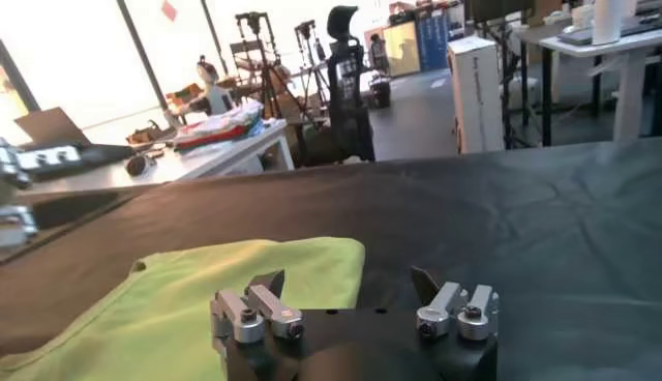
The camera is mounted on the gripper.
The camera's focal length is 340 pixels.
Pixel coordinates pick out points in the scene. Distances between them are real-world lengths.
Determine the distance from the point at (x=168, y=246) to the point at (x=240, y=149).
63.0 centimetres.

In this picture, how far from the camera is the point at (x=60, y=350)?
29.5 centimetres.

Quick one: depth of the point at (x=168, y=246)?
48.8 centimetres.

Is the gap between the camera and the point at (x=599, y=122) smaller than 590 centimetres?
Yes.

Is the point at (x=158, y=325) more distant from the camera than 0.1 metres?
Yes.

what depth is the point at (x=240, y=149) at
107.5 centimetres.

